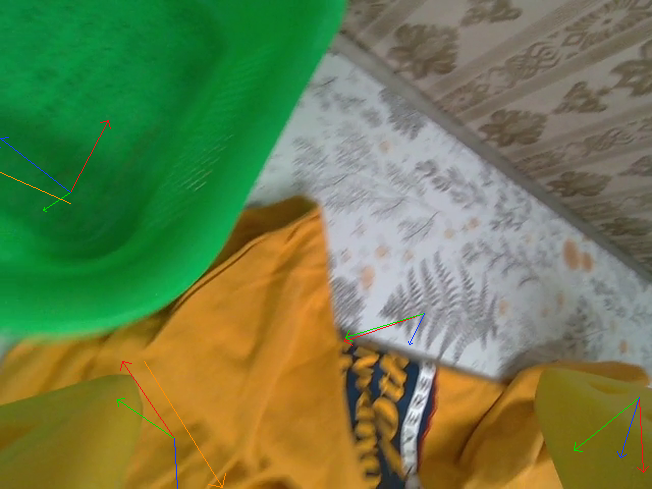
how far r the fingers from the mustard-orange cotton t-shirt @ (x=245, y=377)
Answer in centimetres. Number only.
15.0

